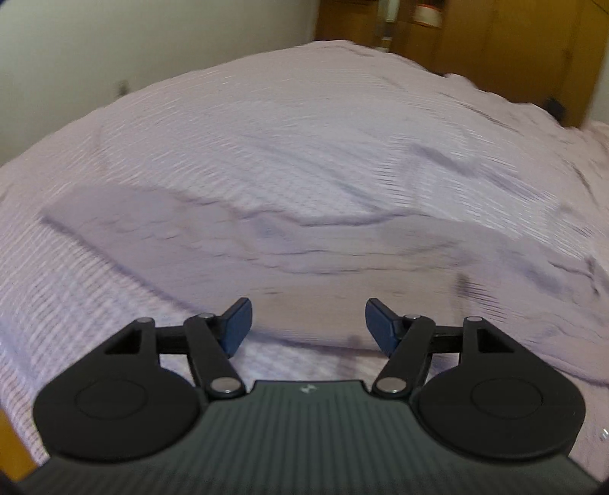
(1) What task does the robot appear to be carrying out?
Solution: Possibly handling or folding fabric
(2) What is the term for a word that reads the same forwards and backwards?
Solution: Such a word is called a palindrome.
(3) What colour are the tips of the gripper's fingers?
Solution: Blue
(4) How far off is point (498, 226) from whoever took this picture? Measure in metres. Reply in plain English.
Solution: About 0.315 metres from the camera.
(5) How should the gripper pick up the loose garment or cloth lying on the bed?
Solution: Pinch a raised fold gently
(6) which one closer to camera, point (312, 280) or the pinkish waffle-weave bedspread located at (266, 126)? Reply in plain English.
Solution: Point (312, 280) is closer.
